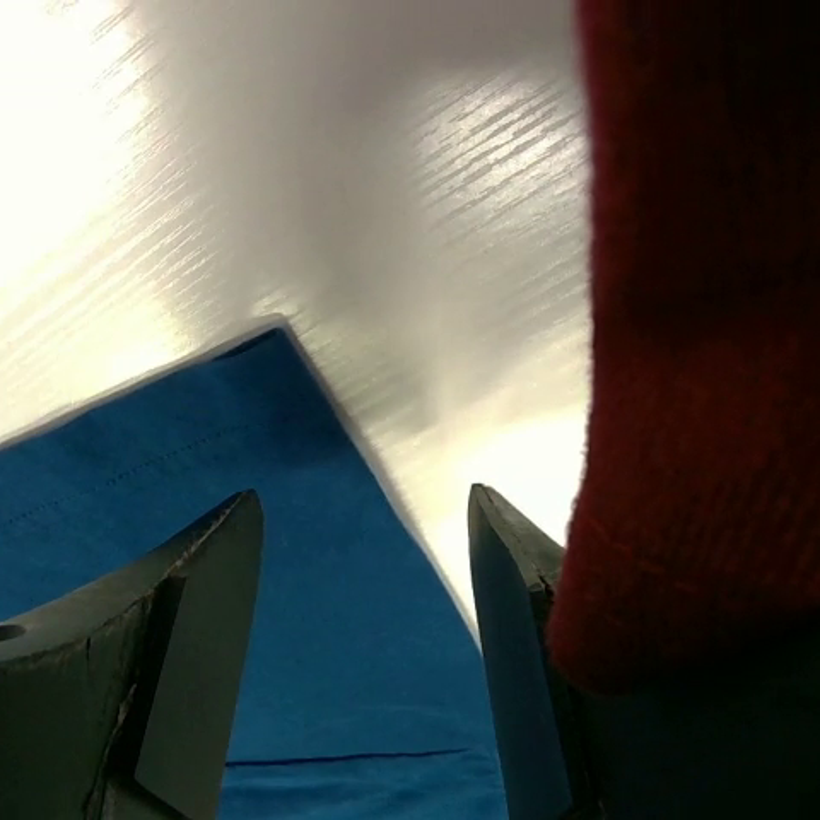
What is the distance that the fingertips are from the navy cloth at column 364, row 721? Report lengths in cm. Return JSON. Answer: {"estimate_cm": 13}
